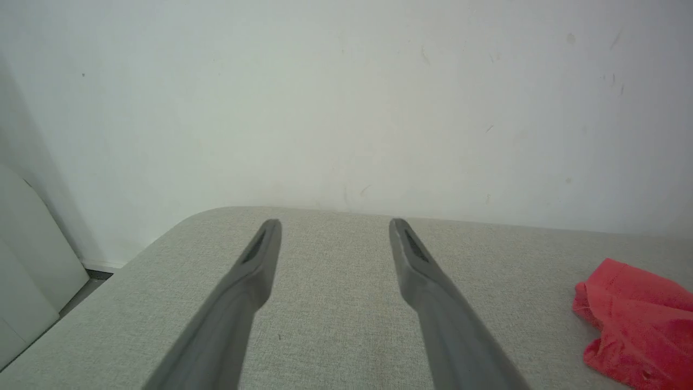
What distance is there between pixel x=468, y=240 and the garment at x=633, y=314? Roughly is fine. 15 cm
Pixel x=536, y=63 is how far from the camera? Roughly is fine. 37 cm
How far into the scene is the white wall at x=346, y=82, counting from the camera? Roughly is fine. 42 cm
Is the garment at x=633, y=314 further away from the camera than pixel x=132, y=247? No
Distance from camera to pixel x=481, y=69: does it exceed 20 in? No
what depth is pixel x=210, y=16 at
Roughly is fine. 40 cm
